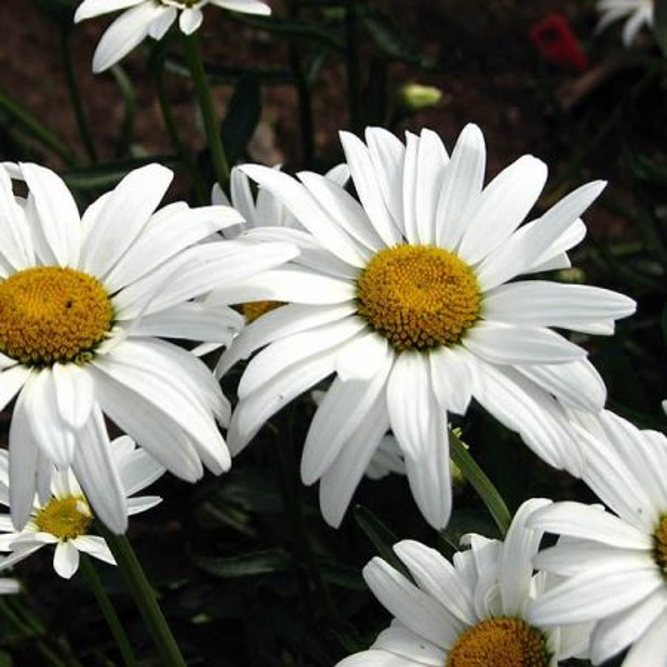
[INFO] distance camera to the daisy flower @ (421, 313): 36.1 centimetres.
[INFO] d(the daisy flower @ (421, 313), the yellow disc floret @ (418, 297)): 0.3 centimetres.
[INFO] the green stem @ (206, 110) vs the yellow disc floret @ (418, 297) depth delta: 10.1 centimetres.
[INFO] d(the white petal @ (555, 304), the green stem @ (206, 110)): 13.8 centimetres.
